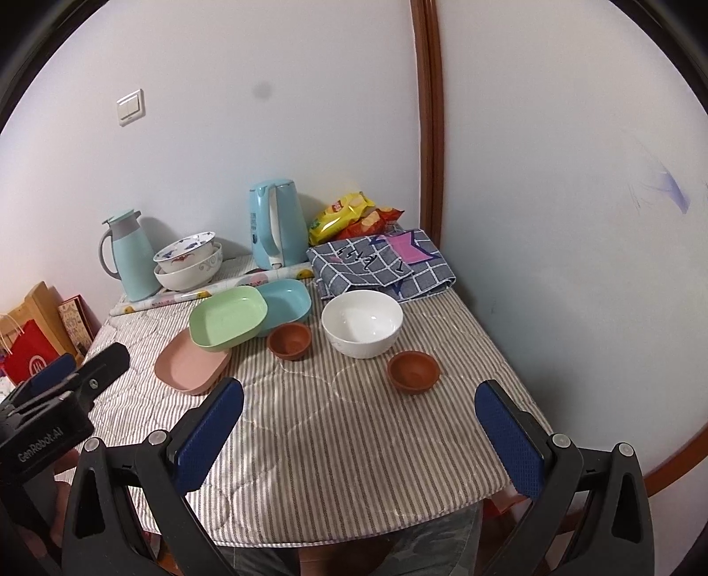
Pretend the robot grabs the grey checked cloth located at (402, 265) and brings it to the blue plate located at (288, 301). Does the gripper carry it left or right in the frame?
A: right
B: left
B
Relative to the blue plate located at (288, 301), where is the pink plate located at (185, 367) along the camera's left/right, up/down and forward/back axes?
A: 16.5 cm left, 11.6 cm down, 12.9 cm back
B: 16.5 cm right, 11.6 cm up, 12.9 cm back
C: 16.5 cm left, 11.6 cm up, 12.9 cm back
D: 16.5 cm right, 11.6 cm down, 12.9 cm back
A
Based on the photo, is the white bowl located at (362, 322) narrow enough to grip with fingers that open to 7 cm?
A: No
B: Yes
A
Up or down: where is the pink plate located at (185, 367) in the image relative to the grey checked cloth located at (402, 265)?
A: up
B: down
B
